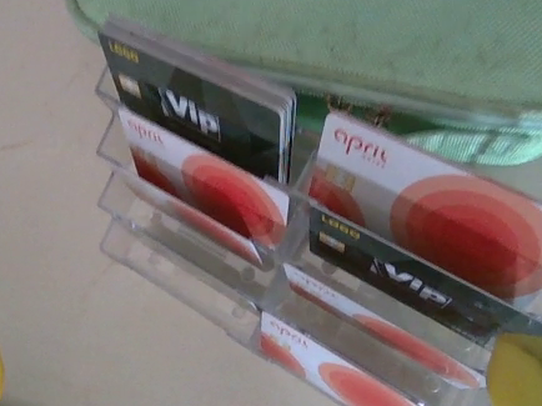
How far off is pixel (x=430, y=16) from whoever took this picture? It's about 18.7 centimeters away.
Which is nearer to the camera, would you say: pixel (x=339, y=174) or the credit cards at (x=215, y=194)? Pixel (x=339, y=174).
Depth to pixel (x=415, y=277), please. I'd estimate 18.0 centimeters.
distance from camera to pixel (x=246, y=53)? About 20.2 centimeters from the camera.
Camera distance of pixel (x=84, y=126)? About 31.8 centimeters.
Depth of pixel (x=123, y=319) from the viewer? 29.2 centimeters.
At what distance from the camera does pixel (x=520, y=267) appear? The depth is 16.4 centimeters.
